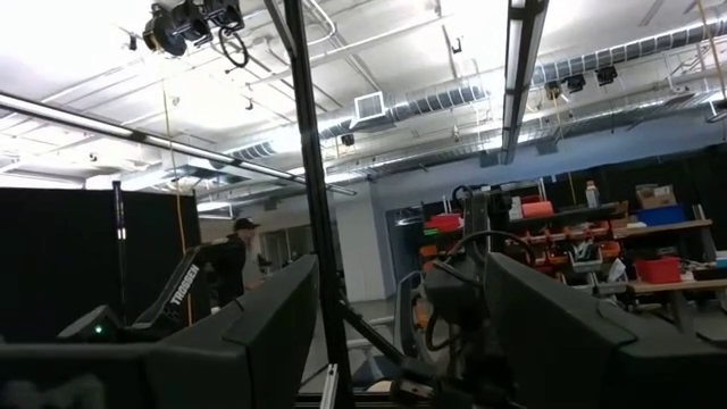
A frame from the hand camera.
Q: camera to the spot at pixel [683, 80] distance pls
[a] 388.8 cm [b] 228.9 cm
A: [a] 388.8 cm
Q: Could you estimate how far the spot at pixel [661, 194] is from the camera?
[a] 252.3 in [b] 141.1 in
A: [b] 141.1 in
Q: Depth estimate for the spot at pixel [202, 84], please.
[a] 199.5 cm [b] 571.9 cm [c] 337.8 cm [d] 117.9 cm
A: [c] 337.8 cm
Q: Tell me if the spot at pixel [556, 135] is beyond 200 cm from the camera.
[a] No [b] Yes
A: [b] Yes
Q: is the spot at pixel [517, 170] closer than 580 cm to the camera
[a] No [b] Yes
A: [b] Yes
